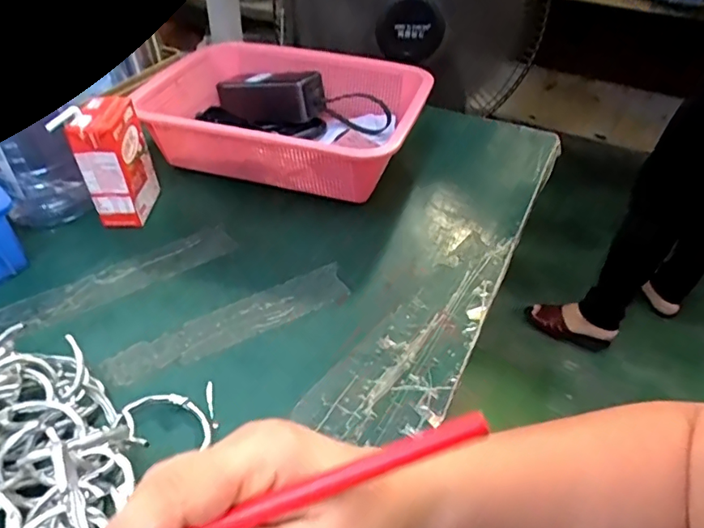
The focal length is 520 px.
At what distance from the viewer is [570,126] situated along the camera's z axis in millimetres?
2030

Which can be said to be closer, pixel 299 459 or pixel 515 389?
pixel 299 459

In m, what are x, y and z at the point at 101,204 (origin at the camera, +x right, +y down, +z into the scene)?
(-0.239, -0.057, 0.498)

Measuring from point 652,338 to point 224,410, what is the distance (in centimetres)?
132.1

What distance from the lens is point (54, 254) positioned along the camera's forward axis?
484 mm

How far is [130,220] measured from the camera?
0.510 metres

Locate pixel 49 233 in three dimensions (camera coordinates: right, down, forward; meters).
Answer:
(-0.293, -0.029, 0.505)

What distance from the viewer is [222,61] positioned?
2.141 feet

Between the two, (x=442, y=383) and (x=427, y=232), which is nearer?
(x=442, y=383)

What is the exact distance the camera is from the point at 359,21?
0.711 metres

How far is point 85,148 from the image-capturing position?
1.493ft

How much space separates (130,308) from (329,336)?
0.166 m

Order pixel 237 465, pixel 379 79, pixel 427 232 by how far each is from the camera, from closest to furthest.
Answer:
pixel 237 465
pixel 427 232
pixel 379 79

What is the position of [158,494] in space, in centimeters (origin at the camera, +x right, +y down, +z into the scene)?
(-6.4, 7.6, 17.2)

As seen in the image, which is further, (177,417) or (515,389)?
(515,389)

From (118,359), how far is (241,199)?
217mm

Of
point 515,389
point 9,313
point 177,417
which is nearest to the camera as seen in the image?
point 177,417

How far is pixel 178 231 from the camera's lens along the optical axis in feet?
1.668

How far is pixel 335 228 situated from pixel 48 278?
26.3 centimetres

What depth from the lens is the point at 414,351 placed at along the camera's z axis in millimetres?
406

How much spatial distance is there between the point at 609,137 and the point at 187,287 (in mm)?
1926

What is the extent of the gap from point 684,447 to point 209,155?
1.553 feet

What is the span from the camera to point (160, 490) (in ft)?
0.566
